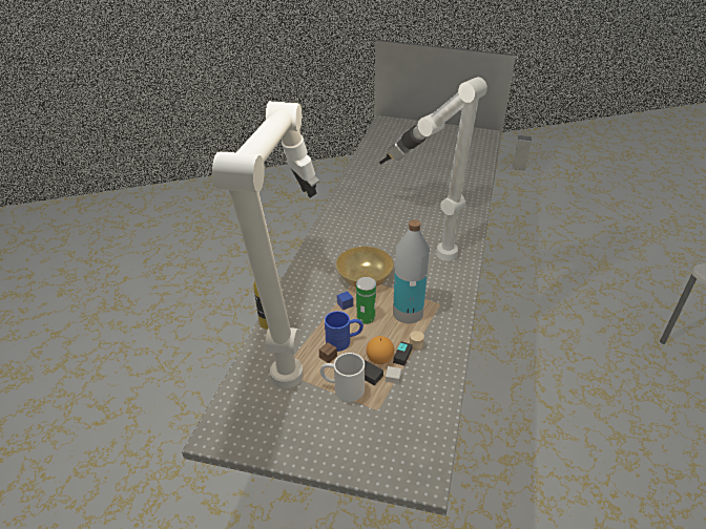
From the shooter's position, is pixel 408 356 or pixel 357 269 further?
pixel 357 269

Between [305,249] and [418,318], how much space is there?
48.1cm

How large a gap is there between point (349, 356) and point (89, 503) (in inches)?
52.63

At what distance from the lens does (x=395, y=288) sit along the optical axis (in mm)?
1528

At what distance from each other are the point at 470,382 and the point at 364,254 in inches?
40.75

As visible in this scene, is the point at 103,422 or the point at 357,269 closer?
the point at 357,269

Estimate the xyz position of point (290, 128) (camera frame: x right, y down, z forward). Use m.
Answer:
(-0.139, -0.303, 1.271)

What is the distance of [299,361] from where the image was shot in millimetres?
1427

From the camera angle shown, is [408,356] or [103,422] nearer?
[408,356]

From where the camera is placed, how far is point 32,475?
7.164ft

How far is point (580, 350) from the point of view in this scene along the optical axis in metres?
2.628

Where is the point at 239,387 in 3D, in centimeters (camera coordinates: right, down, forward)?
(-27.8, 30.3, 140.6)

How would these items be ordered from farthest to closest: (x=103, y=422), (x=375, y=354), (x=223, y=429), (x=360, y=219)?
(x=103, y=422) > (x=360, y=219) > (x=375, y=354) > (x=223, y=429)

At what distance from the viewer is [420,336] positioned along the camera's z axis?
4.861ft

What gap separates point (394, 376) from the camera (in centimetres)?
139.7

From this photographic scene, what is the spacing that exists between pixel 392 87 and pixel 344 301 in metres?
1.354

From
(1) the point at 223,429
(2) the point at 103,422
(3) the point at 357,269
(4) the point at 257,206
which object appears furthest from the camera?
(2) the point at 103,422

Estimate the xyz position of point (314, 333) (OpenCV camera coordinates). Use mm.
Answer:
(-104, 188, 1548)

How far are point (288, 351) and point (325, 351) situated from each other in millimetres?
153

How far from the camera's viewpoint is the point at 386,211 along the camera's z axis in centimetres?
202.3

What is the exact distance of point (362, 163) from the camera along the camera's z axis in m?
2.304

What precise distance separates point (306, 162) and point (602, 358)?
1908 mm

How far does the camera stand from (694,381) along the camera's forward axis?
2466 mm
